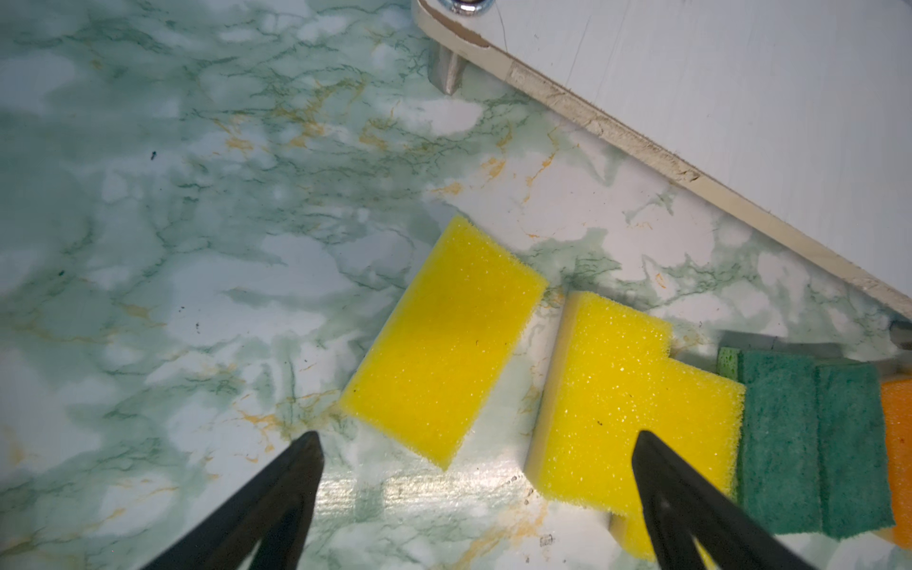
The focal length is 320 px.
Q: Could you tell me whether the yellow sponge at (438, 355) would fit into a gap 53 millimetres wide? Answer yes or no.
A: no
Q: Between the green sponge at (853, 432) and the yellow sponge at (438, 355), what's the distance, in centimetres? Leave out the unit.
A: 32.6
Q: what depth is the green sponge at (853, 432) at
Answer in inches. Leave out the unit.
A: 9.6
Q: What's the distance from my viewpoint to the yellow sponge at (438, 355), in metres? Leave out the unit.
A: 0.177
